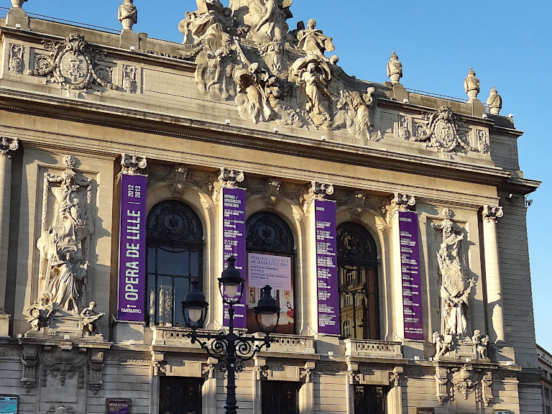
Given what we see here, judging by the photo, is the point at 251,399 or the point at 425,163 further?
the point at 425,163

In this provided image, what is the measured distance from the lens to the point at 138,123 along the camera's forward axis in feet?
119

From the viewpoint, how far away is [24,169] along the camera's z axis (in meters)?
33.9

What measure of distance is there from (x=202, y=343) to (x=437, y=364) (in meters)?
23.3

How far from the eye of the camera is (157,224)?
36.7m

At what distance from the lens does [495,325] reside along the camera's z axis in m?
41.4

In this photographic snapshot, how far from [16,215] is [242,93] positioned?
12196 millimetres

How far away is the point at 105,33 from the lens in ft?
124

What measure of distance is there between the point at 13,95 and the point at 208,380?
14.4 m

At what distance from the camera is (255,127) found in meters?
38.7

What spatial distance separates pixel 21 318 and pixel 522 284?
26.0 meters

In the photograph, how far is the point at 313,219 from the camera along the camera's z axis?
38.4 metres

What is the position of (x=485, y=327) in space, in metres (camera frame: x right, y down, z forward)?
(10.36, 5.97, 41.14)

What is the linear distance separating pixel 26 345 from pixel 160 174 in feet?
32.7

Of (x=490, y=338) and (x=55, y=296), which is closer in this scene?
(x=55, y=296)

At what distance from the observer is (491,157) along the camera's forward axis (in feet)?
149

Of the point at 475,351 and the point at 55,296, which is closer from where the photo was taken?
the point at 55,296

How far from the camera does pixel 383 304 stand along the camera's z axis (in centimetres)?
3991

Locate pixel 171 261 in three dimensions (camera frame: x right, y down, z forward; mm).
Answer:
(-4671, 2450, 36516)

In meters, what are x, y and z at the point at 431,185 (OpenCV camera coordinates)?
(7.82, -1.08, 42.21)

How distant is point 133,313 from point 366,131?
15.2 metres
